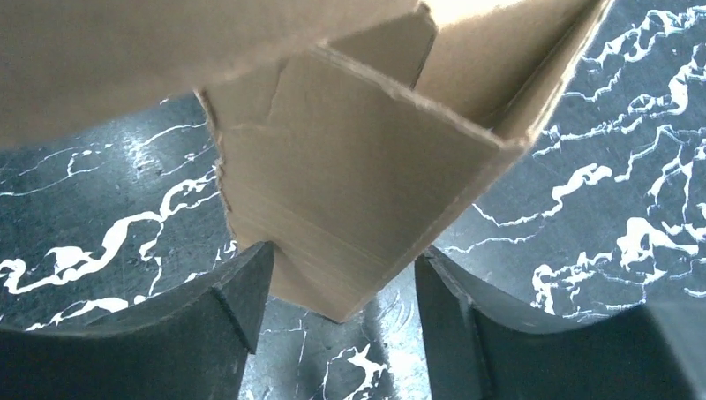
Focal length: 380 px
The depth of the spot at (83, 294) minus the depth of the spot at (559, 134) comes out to -2.3 inches.
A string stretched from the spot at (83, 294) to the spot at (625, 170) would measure 14.3 inches.
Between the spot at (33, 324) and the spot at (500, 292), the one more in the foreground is the spot at (500, 292).
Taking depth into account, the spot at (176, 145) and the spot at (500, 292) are 9.1 inches apart.
